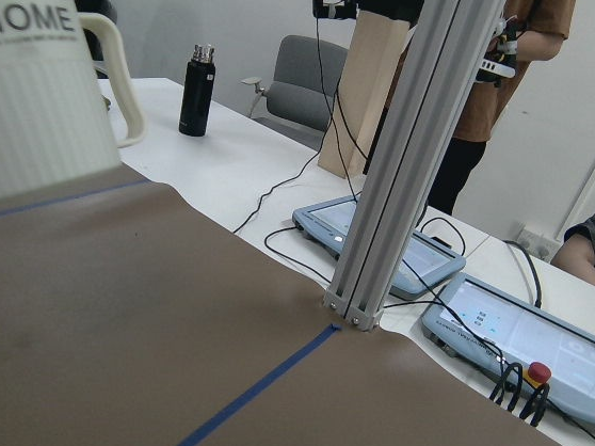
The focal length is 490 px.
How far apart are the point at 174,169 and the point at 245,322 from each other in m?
0.625

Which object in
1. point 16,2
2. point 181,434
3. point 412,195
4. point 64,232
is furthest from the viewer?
point 64,232

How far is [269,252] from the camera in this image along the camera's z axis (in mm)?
876

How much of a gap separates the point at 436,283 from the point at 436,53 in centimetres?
51.0

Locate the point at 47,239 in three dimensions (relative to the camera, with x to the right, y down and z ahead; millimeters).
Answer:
(-298, 20, 587)

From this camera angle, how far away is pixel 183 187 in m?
1.018

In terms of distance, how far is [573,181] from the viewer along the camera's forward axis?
2129 mm

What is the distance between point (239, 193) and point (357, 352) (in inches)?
22.99

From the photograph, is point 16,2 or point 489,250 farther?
point 489,250

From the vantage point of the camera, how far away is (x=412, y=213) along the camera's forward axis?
0.503 m

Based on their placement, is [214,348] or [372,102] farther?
[372,102]

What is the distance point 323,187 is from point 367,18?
0.402m

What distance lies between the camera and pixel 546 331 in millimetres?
812

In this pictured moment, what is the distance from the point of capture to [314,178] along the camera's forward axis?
1221mm

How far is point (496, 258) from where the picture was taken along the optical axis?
1.069 metres

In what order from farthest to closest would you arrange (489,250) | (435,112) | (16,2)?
(489,250) → (435,112) → (16,2)

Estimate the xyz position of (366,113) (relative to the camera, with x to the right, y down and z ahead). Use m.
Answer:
(0.168, -0.267, 1.203)

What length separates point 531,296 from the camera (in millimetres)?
957

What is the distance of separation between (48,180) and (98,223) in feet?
1.396

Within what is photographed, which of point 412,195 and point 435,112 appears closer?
point 435,112

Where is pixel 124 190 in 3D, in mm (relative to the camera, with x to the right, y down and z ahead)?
(-257, -48, 732)

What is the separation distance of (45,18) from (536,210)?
2.344 metres

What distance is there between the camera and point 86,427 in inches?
15.30
